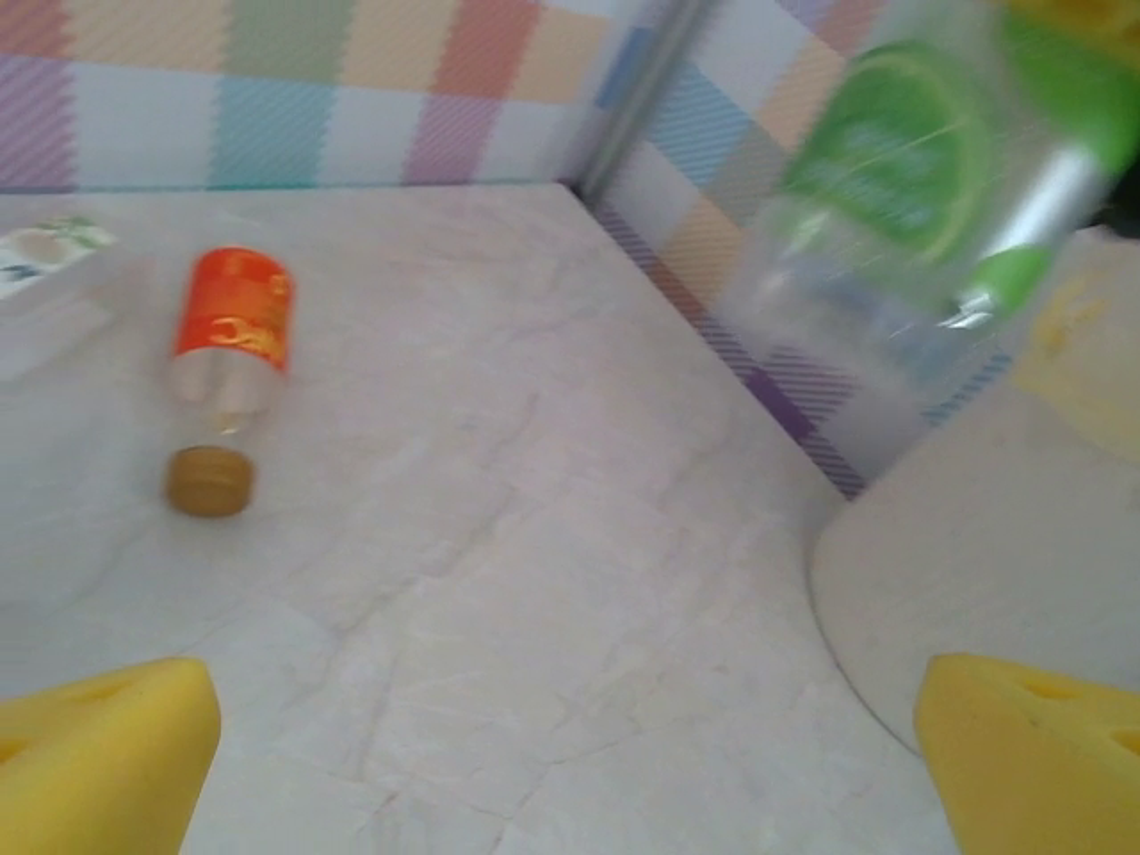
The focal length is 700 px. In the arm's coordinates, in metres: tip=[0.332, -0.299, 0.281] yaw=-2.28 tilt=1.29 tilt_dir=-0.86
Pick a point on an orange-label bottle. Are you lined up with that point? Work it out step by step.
Orange-label bottle: at (239, 301)
Where the gripper would land if it went straight down: below the image
Offset right in the image ≈ -0.100 m
Offset up in the image ≈ 0.275 m
Image right, in the arm's axes = (cos(yaw), sin(yaw)) = (cos(-2.28), sin(-2.28)) = (-0.651, -0.759)
Image up, in the arm's axes = (-sin(yaw), cos(yaw)) = (0.759, -0.651)
Move = offset right * image right + offset up * image up = -0.100 * (-0.651, -0.759) + 0.275 * (0.759, -0.651) = (0.274, -0.103) m
New position = tip + move = (0.332, -0.299) + (0.274, -0.103) = (0.606, -0.402) m
Distance to move = sqrt(0.274^2 + (-0.103)^2) = 0.293 m
Lined up (within 0.02 m)? 0.293 >= 0.02, so no
